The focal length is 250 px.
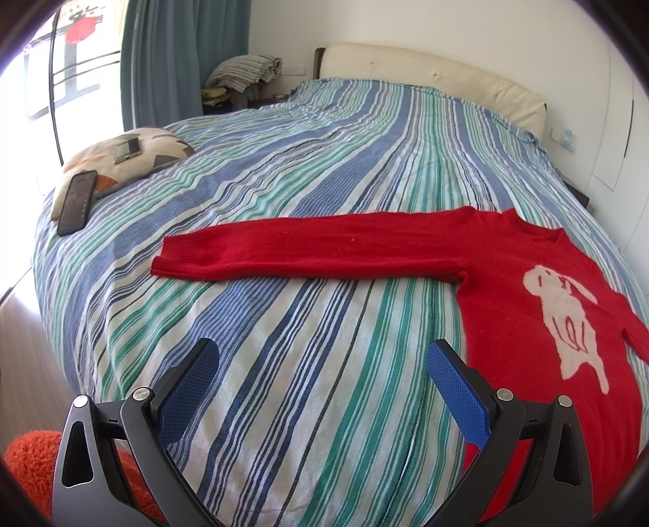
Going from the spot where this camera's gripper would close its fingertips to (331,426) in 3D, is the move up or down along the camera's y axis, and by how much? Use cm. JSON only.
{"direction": "down", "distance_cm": 6.4}

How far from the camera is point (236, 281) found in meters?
0.223

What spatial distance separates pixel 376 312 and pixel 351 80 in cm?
169.2

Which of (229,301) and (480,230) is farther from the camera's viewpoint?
(480,230)

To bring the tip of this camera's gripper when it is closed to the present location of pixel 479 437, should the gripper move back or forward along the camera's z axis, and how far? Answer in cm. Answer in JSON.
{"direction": "back", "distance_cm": 7.5}

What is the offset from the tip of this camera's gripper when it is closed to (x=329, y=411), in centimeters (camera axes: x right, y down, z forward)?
(0.5, 5.6, 1.4)

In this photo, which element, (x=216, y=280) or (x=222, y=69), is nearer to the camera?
(x=216, y=280)

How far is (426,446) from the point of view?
0.124 metres

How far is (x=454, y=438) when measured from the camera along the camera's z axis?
126 mm

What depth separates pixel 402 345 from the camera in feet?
0.592

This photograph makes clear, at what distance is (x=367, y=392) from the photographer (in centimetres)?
15.5

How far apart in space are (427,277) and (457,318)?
54 millimetres

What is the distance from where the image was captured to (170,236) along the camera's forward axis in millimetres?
259

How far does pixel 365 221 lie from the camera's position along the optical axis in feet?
0.949

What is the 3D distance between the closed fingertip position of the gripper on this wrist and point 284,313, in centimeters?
7.5

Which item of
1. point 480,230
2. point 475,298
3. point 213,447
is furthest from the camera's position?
point 480,230

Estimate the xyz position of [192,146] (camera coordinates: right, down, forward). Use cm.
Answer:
(-34.1, -32.8, 54.6)

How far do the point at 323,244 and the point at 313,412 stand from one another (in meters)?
0.162

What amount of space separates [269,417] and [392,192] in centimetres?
34.8

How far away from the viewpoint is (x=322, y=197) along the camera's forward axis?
1.123ft

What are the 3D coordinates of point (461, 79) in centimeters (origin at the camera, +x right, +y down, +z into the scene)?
(87.7, -119.3, 104.2)

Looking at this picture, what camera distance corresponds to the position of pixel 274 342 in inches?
7.07

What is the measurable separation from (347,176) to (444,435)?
1.252 ft

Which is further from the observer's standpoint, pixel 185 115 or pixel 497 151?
pixel 185 115

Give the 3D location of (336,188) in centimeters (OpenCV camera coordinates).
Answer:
(2.2, -12.4, 36.5)

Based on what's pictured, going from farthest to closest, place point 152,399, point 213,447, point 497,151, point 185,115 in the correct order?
point 185,115 > point 497,151 > point 213,447 > point 152,399

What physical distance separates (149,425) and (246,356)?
122 millimetres
